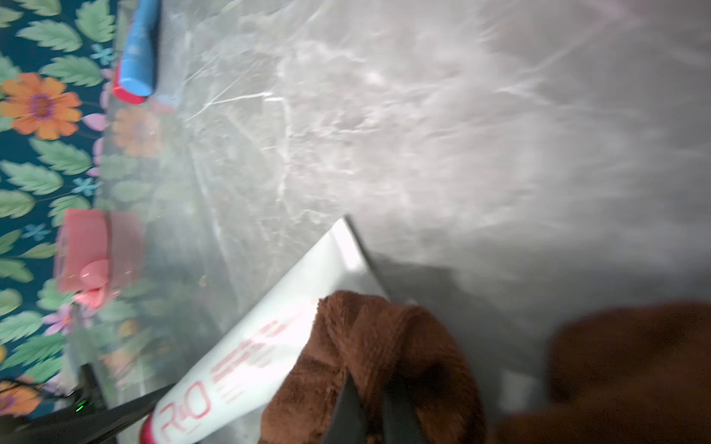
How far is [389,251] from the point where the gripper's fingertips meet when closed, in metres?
0.039

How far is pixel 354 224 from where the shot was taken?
0.112 metres

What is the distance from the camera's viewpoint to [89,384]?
34.6 centimetres

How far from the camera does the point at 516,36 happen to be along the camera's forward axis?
3.17 inches

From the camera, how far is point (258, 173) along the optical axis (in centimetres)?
15.7

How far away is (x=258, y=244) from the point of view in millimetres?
151

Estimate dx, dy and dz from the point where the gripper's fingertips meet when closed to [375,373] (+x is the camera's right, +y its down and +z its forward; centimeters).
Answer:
(0.2, -1.3, -3.1)

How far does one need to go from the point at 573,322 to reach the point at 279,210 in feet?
0.436

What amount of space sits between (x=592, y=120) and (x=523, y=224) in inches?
1.23

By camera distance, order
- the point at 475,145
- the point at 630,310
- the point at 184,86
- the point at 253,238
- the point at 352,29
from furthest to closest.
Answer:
the point at 184,86, the point at 253,238, the point at 352,29, the point at 475,145, the point at 630,310

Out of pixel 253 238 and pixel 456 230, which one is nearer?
pixel 456 230

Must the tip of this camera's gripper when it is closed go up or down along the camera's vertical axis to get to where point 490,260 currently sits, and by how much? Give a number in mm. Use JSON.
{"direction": "up", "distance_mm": 38}

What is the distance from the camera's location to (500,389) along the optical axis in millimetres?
76

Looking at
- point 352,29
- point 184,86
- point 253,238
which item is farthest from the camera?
point 184,86

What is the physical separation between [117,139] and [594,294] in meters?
0.559

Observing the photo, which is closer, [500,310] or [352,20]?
[500,310]

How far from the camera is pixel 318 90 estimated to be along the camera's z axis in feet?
0.431

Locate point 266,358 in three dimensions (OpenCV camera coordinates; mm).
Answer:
(-49, 66, 125)

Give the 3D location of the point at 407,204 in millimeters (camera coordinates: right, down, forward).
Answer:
(17, -5, 98)

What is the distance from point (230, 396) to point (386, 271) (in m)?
0.107

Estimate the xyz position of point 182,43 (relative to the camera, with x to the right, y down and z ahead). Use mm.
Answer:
(-182, -162, 249)

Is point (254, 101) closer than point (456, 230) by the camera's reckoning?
No

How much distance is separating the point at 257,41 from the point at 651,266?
218 mm

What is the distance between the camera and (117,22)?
0.488 metres

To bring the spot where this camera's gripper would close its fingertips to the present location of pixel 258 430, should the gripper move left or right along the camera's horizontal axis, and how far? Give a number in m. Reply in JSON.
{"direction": "left", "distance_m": 0.059}

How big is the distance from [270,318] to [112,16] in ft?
2.348

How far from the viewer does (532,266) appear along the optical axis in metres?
0.074
